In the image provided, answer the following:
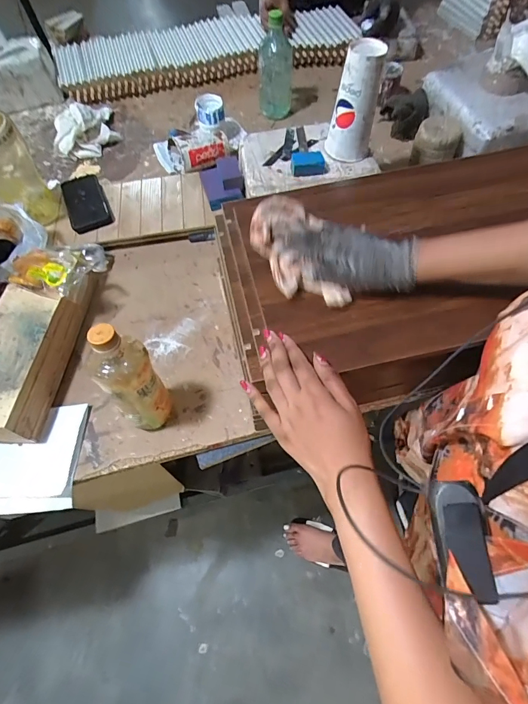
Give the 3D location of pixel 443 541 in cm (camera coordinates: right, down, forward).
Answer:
(9.1, 9.6, 18.2)

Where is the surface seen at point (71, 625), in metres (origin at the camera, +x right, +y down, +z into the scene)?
(-0.616, 0.877, 1.157)

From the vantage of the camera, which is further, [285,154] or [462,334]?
[285,154]

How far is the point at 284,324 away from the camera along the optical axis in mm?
433

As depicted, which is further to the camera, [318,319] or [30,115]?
[30,115]

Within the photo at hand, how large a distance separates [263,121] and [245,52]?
27.0cm

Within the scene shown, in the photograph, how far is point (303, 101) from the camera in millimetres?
1007

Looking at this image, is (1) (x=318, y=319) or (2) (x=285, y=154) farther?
(2) (x=285, y=154)

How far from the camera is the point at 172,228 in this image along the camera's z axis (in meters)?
0.774

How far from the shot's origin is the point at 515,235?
0.376 metres

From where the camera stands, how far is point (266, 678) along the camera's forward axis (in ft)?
3.484

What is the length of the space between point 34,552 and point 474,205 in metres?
1.589

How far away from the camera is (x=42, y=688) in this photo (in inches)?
42.60

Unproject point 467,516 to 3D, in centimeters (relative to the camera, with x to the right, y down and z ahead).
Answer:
(10.2, 8.2, 18.0)

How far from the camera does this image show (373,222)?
524mm

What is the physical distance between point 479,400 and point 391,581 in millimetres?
152

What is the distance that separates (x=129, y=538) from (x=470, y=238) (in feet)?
4.409

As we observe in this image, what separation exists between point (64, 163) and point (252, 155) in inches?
21.04

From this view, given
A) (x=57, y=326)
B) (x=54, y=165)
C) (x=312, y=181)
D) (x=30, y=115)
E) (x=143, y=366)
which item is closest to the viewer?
(x=143, y=366)

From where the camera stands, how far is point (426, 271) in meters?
0.401

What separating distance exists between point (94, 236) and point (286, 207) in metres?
0.462

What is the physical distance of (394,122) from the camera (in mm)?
884

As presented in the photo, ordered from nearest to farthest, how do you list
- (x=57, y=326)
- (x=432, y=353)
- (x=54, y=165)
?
(x=432, y=353)
(x=57, y=326)
(x=54, y=165)
